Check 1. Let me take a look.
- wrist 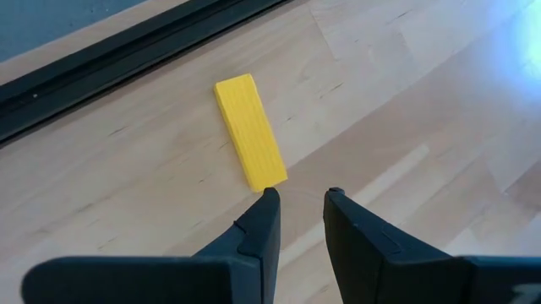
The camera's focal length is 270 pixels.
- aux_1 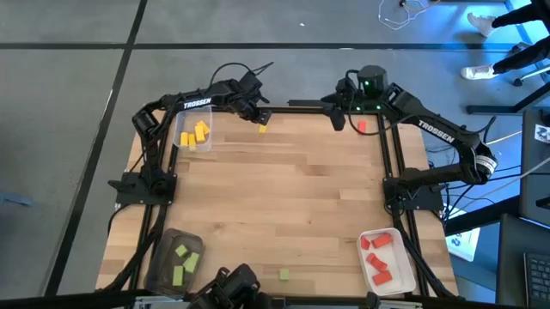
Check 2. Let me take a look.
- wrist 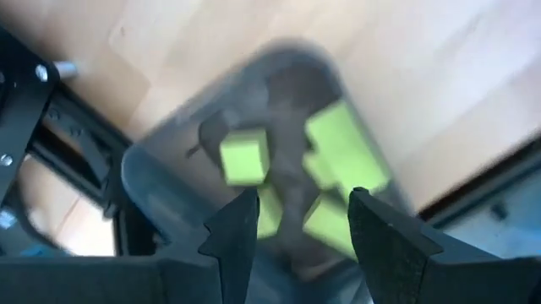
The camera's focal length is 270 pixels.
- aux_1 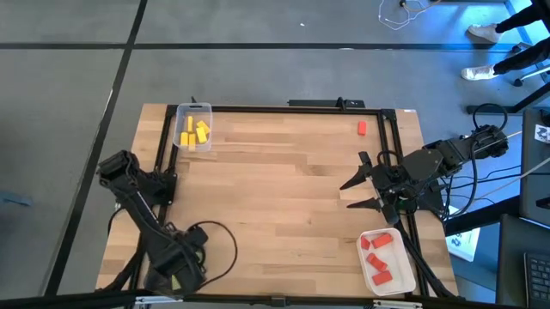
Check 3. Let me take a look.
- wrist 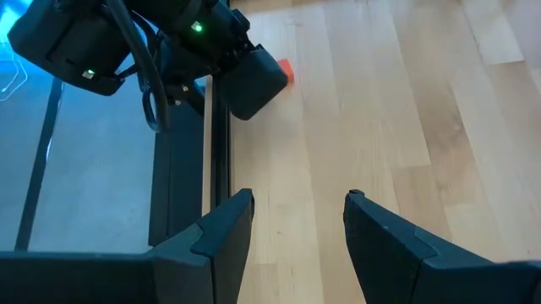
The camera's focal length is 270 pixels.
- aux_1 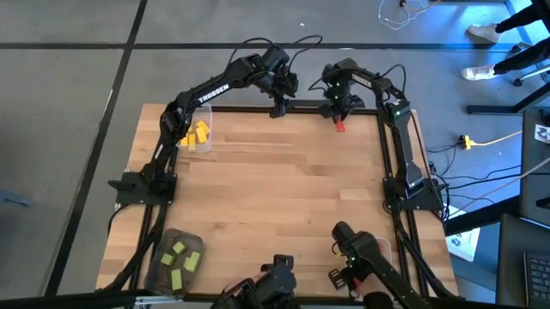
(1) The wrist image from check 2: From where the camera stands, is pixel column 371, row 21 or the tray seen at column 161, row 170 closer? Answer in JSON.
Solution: {"result": "pixel column 371, row 21"}
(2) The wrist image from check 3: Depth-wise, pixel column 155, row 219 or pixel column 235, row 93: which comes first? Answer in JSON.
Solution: {"result": "pixel column 235, row 93"}
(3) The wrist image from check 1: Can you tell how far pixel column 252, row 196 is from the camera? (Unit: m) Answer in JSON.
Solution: {"result_m": 0.18}
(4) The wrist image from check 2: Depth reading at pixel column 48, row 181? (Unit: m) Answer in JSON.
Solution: {"result_m": 0.25}
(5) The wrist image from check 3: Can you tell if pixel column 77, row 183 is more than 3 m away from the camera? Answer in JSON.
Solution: {"result": false}
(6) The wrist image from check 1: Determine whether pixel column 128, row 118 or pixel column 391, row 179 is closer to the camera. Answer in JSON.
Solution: {"result": "pixel column 128, row 118"}
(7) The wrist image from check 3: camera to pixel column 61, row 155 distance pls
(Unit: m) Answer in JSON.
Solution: {"result_m": 1.36}
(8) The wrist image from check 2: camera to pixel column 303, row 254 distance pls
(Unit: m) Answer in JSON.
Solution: {"result_m": 0.25}
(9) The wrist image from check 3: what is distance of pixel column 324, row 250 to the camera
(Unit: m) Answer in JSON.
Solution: {"result_m": 0.30}
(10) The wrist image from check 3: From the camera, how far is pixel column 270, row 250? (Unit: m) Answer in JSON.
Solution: {"result_m": 0.31}
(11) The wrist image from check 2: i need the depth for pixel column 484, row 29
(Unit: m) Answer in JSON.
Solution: {"result_m": 0.17}
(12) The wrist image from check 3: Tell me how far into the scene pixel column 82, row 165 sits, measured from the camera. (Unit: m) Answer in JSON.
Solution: {"result_m": 1.32}
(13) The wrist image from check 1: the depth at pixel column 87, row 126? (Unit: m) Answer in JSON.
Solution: {"result_m": 0.15}
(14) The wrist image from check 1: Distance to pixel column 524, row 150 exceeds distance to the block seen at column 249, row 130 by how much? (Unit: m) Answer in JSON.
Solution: {"result_m": 0.11}
